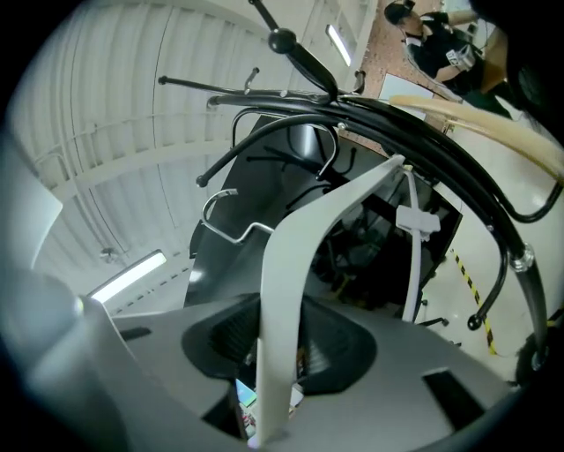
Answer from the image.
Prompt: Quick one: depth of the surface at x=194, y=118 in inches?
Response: 41.3

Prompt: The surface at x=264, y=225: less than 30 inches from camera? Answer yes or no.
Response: yes

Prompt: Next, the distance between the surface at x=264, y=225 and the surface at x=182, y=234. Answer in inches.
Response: 78.3

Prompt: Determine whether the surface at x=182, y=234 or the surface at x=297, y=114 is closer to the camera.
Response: surface at x=297, y=114

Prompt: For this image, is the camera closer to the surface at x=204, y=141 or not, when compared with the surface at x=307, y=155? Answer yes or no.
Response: no

